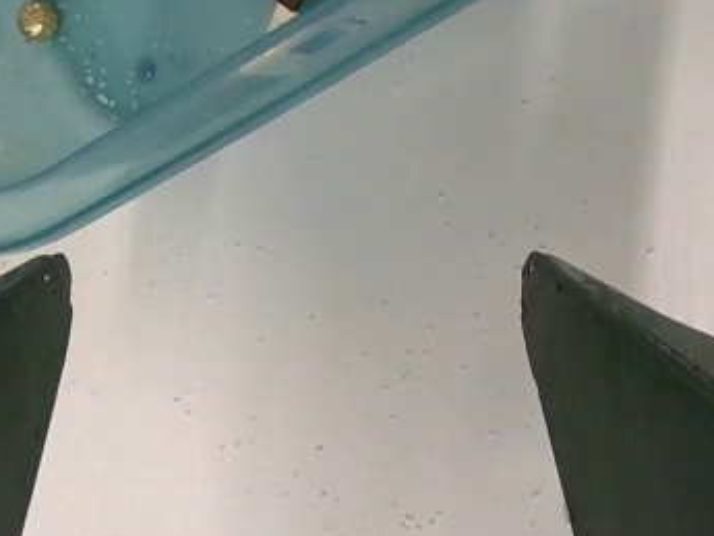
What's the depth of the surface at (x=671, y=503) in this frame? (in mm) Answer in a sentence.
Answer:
I'd say 96 millimeters.
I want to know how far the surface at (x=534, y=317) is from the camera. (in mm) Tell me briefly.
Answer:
147 millimeters, roughly.
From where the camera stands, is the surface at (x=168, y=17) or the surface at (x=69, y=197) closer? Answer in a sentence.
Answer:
It looks like the surface at (x=69, y=197) is nearer.
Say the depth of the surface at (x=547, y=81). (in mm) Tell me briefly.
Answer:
Roughly 215 millimeters.
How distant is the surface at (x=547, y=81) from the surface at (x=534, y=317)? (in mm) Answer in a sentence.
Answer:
It's about 91 millimeters.
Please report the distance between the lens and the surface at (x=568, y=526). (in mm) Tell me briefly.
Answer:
Roughly 221 millimeters.
